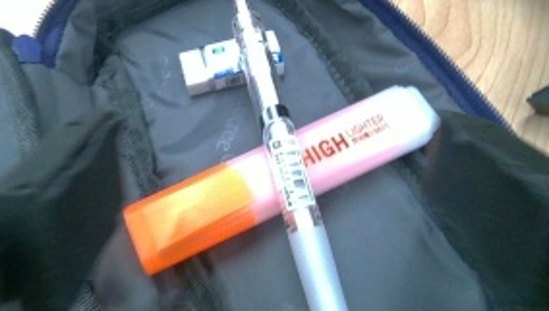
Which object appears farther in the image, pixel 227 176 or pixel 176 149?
pixel 176 149

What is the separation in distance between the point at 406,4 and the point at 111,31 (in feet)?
0.494

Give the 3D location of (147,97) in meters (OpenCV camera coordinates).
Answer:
(-0.056, -0.025, 0.181)

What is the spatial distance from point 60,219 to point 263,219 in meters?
0.082

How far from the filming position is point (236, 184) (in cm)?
14.2

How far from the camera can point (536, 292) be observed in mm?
75

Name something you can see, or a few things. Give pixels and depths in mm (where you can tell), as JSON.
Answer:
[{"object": "clear pen", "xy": [308, 250]}, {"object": "pink highlighter", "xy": [356, 138], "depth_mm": 153}, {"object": "small white eraser", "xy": [213, 72], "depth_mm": 176}]

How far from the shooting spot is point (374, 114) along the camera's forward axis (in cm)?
15.7

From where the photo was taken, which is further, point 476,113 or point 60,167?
point 476,113

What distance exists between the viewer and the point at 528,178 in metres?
0.074

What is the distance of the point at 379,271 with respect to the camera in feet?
0.501

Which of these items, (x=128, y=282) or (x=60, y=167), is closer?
(x=60, y=167)

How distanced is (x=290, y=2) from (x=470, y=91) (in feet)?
0.289

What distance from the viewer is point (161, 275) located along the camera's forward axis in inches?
5.67

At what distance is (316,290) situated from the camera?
0.125m

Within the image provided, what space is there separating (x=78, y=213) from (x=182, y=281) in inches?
3.09

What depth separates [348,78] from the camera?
0.599ft

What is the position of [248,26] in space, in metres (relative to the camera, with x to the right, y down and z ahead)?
(-0.011, -0.052, 0.167)
